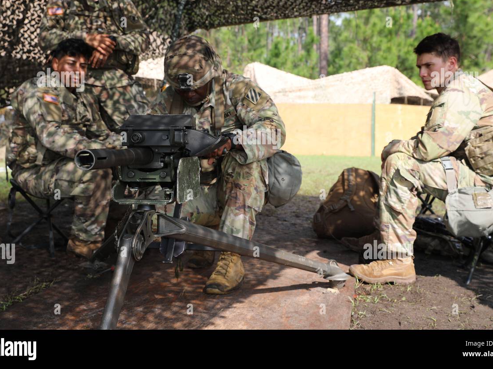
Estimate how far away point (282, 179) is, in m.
3.275
